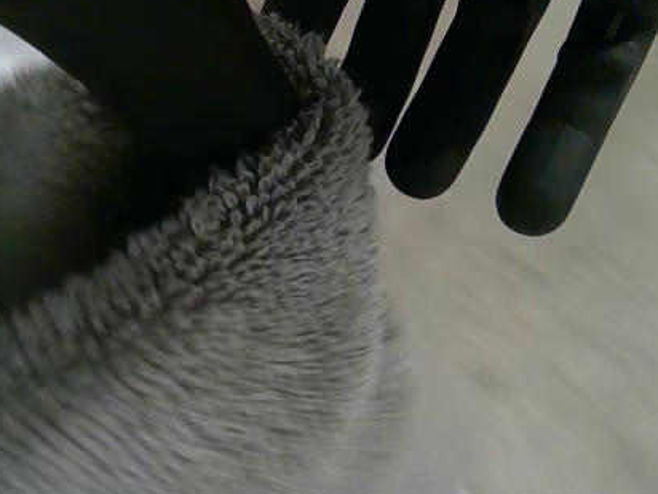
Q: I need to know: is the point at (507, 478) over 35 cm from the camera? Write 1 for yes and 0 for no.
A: 1
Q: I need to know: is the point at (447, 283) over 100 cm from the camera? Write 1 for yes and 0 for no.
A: 0
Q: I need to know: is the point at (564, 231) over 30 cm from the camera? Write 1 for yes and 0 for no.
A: 1
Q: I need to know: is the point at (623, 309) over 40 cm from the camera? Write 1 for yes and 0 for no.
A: 1
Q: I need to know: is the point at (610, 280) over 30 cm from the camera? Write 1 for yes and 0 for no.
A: 1
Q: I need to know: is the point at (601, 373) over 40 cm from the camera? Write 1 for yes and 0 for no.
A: 1
